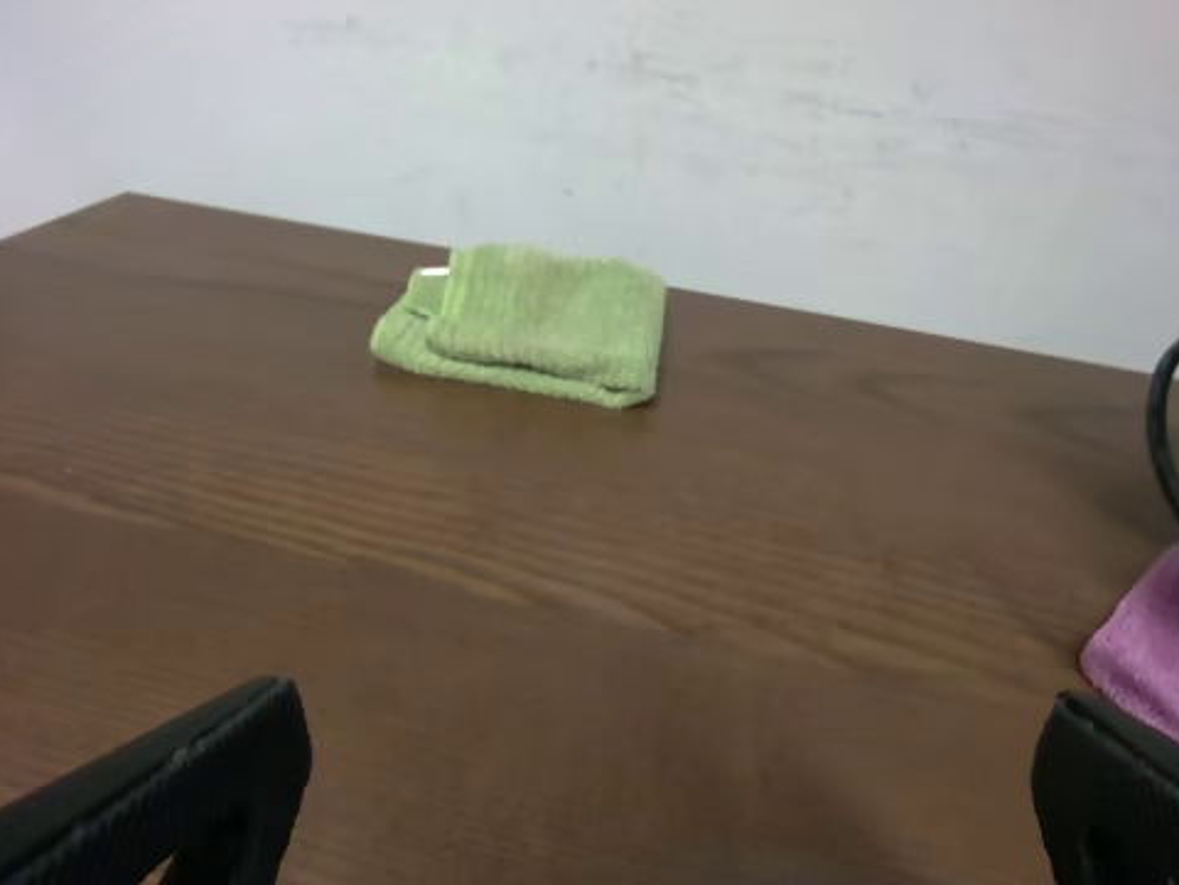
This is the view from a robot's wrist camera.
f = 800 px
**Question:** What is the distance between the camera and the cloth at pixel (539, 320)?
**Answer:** 48.2 centimetres from the camera.

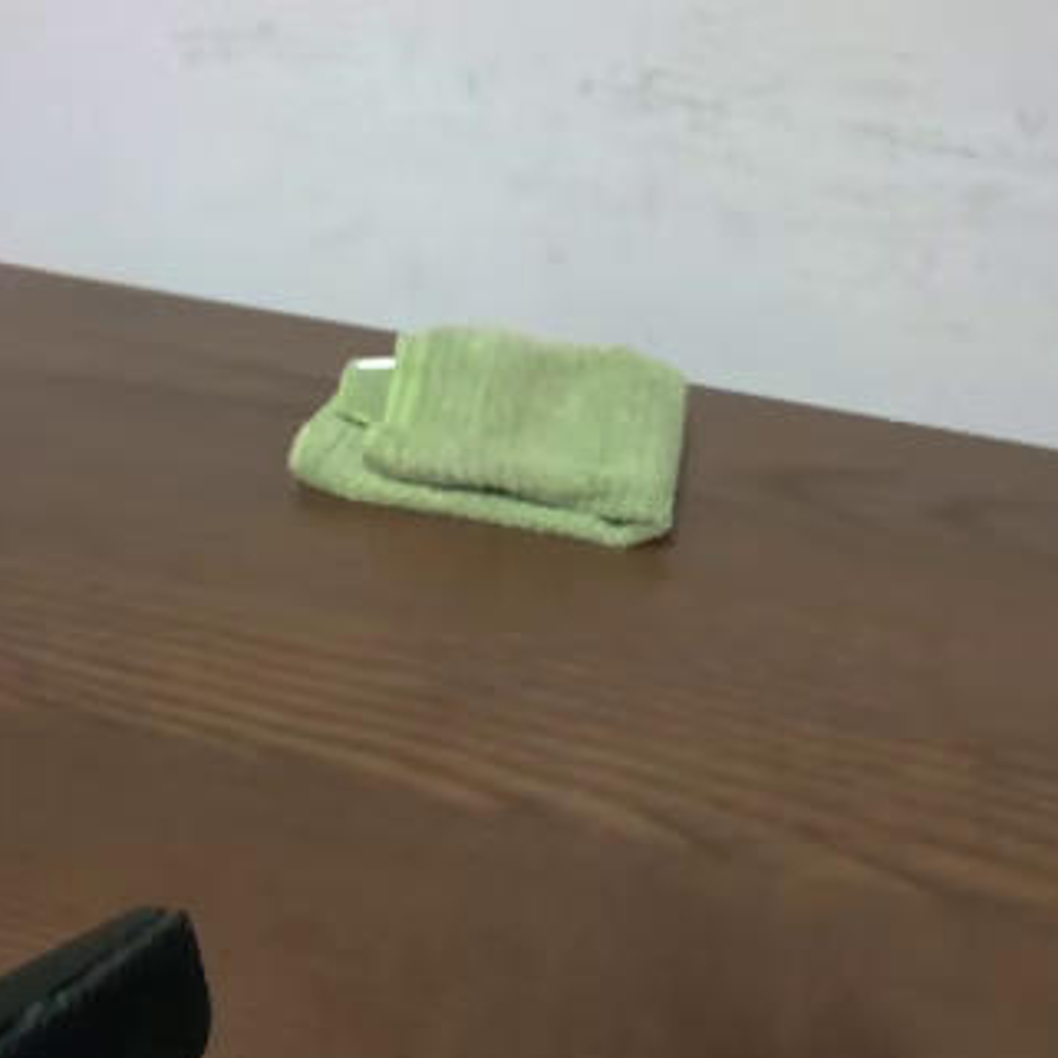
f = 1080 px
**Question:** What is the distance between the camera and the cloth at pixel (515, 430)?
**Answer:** 48.2 centimetres from the camera.

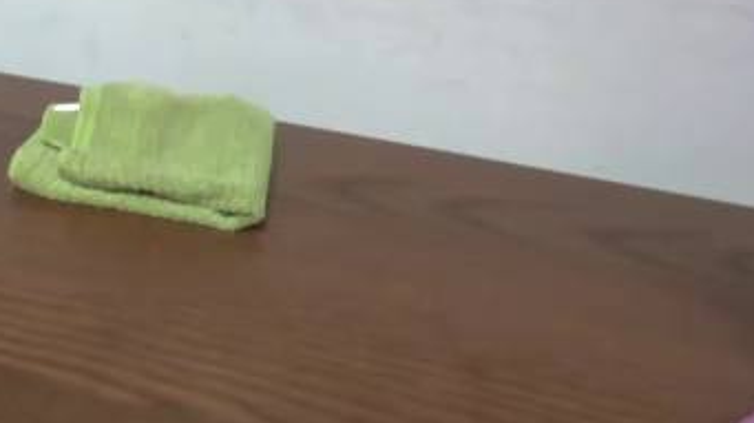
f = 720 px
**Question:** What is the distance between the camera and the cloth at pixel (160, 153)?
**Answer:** 48.0 centimetres from the camera.

